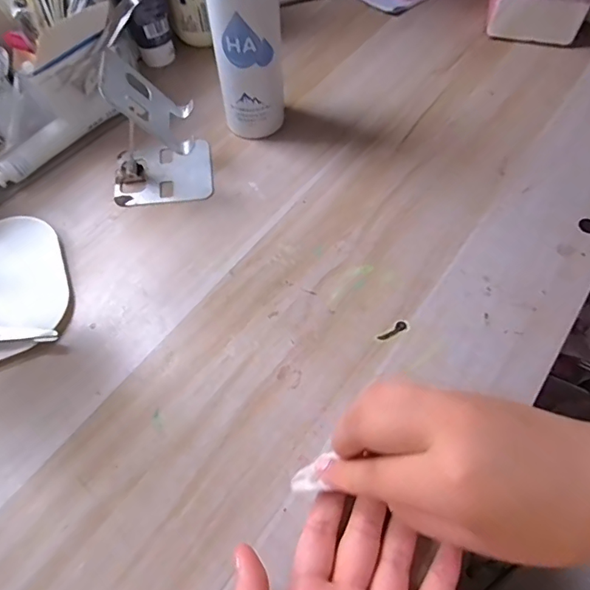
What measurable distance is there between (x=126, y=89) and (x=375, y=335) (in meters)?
0.270

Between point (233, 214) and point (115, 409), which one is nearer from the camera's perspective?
point (115, 409)

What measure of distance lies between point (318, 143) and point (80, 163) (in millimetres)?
235

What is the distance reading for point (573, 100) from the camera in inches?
18.18

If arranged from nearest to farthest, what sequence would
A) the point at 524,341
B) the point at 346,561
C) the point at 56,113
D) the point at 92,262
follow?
the point at 346,561, the point at 524,341, the point at 92,262, the point at 56,113

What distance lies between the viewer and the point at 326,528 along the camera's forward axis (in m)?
0.264

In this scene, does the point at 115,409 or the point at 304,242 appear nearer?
the point at 115,409

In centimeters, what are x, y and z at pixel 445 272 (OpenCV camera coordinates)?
(12.1, -1.8, 37.3)

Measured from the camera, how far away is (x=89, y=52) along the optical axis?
0.420 metres

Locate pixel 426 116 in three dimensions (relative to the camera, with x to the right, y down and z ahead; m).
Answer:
(0.133, -0.181, 0.465)

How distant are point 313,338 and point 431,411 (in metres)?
0.132

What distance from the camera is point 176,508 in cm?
28.8

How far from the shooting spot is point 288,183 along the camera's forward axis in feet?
1.380

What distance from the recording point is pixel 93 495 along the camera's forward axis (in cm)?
29.2

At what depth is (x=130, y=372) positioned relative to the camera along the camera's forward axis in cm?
32.9

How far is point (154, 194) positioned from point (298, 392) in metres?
0.228

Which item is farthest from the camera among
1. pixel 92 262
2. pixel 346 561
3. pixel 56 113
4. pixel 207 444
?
pixel 56 113

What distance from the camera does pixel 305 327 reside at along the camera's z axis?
13.71 inches

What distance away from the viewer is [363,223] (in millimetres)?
394

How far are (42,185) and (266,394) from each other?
302 mm

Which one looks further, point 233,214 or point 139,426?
point 233,214

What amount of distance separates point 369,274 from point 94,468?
0.795ft

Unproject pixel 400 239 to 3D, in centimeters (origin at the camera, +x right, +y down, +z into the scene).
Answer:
(8.8, -4.7, 38.8)
